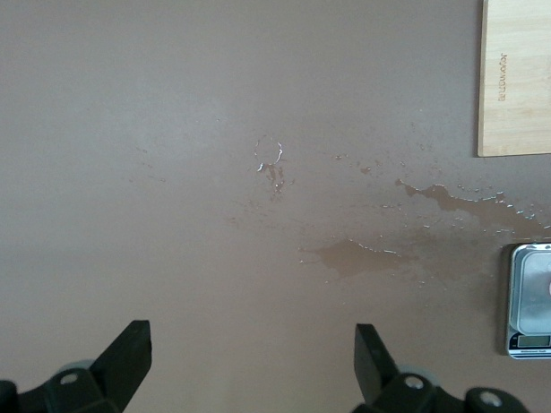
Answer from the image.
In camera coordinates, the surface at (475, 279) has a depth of 59.1 centimeters.
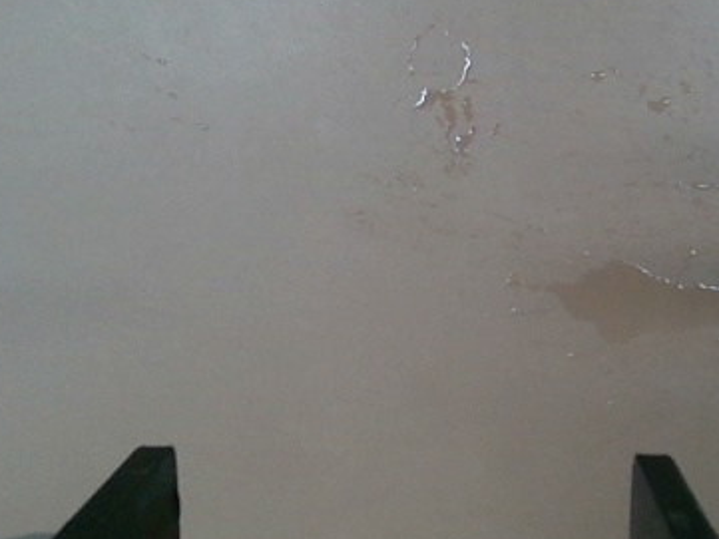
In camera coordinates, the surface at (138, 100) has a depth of 59.3 centimeters.
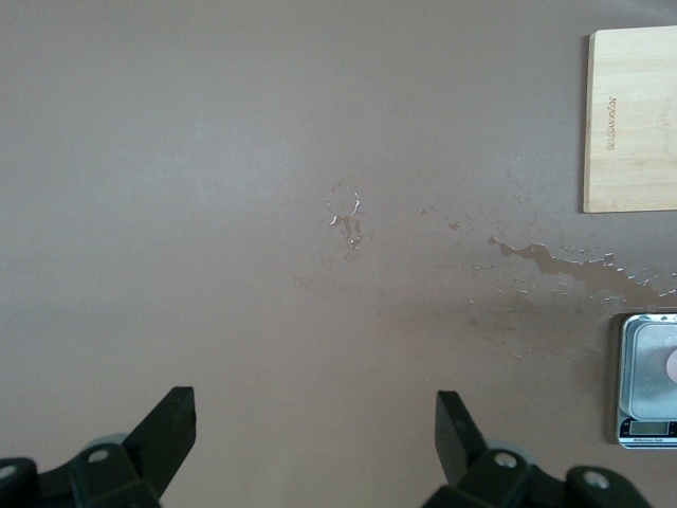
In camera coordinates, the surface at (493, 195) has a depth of 58.1 centimeters.
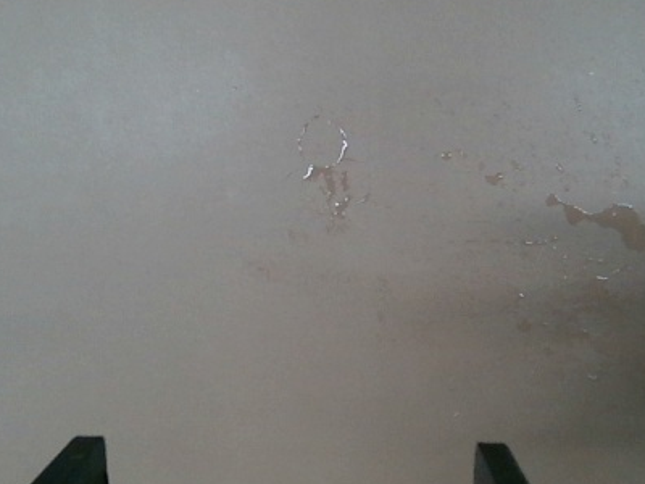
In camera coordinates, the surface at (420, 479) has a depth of 62.6 centimeters.
